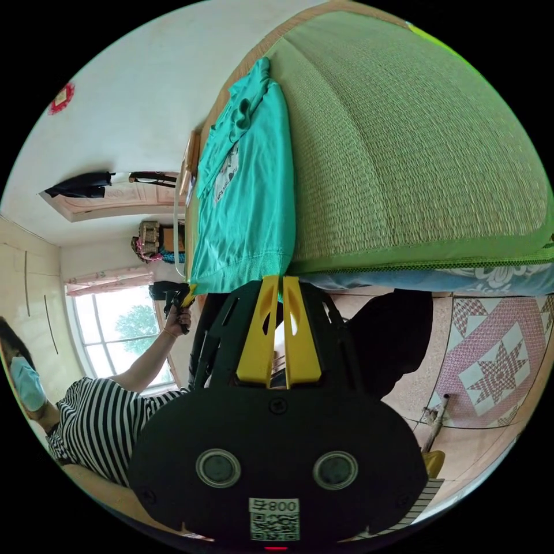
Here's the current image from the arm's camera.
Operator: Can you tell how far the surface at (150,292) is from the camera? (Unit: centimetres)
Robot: about 280cm
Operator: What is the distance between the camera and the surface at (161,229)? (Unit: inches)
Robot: about 92in
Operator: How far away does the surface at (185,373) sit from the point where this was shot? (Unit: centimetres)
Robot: about 313cm
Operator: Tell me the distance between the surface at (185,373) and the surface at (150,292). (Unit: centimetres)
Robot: about 203cm
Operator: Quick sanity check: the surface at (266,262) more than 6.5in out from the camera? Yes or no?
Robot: yes
